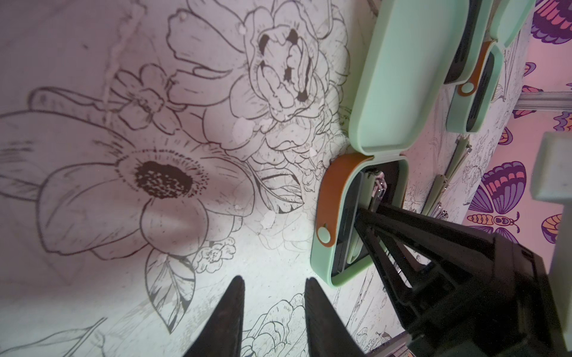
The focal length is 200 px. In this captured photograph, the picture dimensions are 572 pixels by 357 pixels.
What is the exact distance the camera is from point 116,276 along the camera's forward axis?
88 millimetres

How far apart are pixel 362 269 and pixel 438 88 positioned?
168 millimetres

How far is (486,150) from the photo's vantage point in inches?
19.64

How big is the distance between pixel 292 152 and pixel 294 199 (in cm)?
3.2

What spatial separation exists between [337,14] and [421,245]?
0.490ft

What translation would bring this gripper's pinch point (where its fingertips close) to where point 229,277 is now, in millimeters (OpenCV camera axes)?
(-29, 9, 29)

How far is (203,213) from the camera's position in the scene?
0.104 meters

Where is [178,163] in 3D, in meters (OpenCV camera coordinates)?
(-0.044, -0.005, 0.091)

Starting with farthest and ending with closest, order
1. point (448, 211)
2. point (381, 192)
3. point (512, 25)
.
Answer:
1. point (448, 211)
2. point (512, 25)
3. point (381, 192)

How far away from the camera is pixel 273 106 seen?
0.111 m

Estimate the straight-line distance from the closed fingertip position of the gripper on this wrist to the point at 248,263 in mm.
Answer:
41

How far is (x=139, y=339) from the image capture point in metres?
0.102

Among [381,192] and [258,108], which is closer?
[258,108]

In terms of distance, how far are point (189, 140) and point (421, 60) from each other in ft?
0.560

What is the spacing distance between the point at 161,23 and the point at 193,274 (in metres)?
0.110

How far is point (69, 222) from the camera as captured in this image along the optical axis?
7.4cm

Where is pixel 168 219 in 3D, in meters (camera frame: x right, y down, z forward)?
(-0.051, 0.019, 0.095)

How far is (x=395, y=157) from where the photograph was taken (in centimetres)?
17.5

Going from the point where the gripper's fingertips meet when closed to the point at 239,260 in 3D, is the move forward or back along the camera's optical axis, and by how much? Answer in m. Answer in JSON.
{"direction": "forward", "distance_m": 0.031}

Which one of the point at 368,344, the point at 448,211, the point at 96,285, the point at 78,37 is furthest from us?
the point at 448,211

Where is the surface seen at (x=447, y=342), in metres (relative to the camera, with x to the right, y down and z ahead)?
(0.100, 0.091, 0.116)

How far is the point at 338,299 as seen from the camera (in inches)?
8.91

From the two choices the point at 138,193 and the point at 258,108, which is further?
the point at 258,108

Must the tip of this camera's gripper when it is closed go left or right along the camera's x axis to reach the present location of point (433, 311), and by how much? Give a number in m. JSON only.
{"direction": "right", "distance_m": 0.095}

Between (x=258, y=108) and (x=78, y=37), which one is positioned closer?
(x=78, y=37)

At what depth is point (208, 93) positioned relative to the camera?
0.297 feet

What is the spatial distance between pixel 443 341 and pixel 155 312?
164mm
